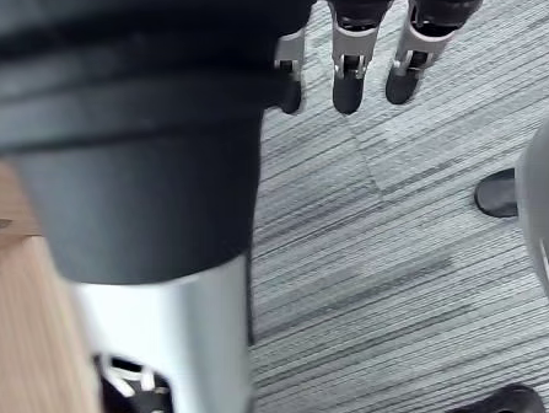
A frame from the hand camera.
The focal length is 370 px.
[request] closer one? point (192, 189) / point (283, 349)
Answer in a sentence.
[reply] Comparing how far point (192, 189) and point (283, 349) are from the camera, the nearer is point (192, 189).
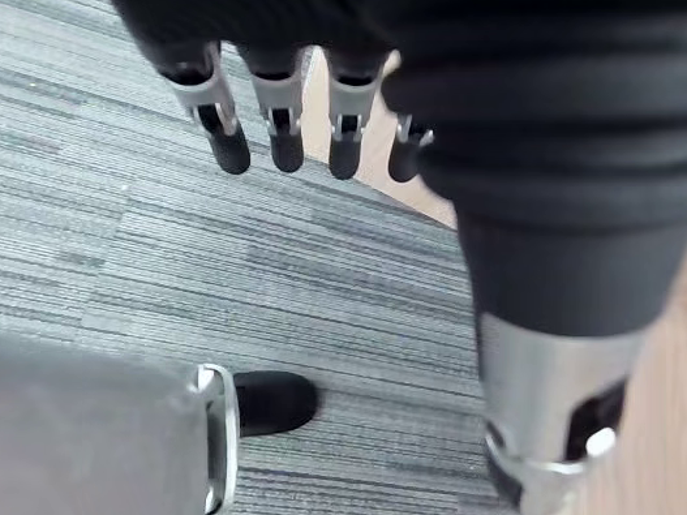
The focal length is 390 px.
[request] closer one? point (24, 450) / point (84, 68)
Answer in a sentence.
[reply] Comparing how far point (24, 450) and point (84, 68) are from the camera, the nearer is point (24, 450).
